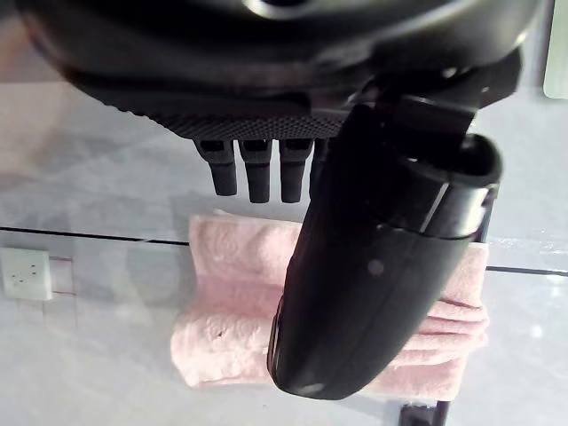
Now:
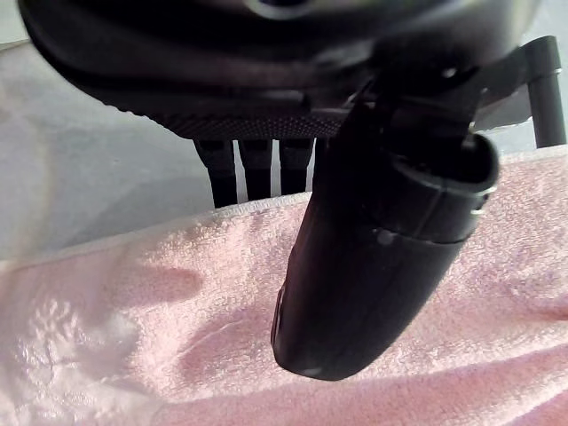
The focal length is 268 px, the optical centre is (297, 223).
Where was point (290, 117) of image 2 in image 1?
on the gripper
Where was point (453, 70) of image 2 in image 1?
on the gripper
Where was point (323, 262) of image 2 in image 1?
on the gripper
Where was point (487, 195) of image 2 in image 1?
on the gripper
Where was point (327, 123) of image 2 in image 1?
on the gripper
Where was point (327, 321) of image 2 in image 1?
on the gripper
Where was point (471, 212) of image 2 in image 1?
on the gripper
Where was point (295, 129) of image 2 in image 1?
on the gripper
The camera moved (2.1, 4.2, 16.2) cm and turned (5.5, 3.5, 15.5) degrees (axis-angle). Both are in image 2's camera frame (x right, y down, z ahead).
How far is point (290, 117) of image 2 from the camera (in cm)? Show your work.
Match in image 1: it moves with the camera, so can't triangulate
Depth ≈ 6.2 cm
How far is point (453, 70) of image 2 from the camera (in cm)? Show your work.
Match in image 1: it moves with the camera, so can't triangulate
Depth ≈ 4.7 cm
